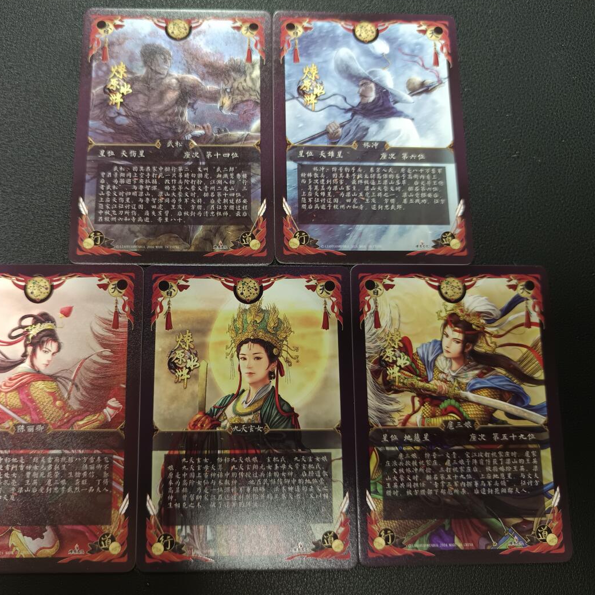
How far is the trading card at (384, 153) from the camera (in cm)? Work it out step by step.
Edges: (372, 14), (372, 262)
Actual size ≈ 8.1 cm
Size in pixels = 262 - 14 = 248 px
Focal length ≈ 560 px
Depth = focal length * actual size / size in pixels = 560 * 8.1 / 248 = 18.3 cm
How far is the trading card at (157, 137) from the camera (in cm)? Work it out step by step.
Edges: (170, 10), (170, 263)
Actual size ≈ 8.2 cm
Size in pixels = 263 - 10 = 253 px
Depth = focal length * actual size / size in pixels = 560 * 8.2 / 253 = 18.2 cm
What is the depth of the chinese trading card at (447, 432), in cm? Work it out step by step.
Edges: (460, 265), (460, 564)
Actual size ≈ 9.0 cm
Size in pixels = 564 - 265 = 299 px
Depth = focal length * actual size / size in pixels = 560 * 9.0 / 299 = 16.9 cm
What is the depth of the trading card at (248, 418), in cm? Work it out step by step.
Edges: (248, 267), (248, 569)
Actual size ≈ 9.0 cm
Size in pixels = 569 - 267 = 302 px
Depth = focal length * actual size / size in pixels = 560 * 9.0 / 302 = 16.7 cm
